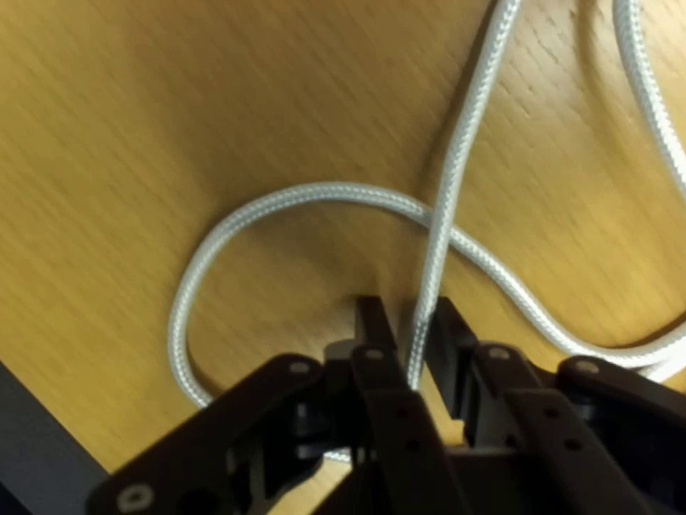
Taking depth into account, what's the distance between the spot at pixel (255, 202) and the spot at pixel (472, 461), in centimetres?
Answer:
10.1 centimetres
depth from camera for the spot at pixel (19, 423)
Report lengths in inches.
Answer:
11.3 inches
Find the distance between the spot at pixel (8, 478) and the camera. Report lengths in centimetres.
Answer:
30.0 centimetres
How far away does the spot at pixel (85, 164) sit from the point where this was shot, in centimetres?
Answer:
16.3 centimetres
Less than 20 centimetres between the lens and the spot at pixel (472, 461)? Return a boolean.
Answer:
true
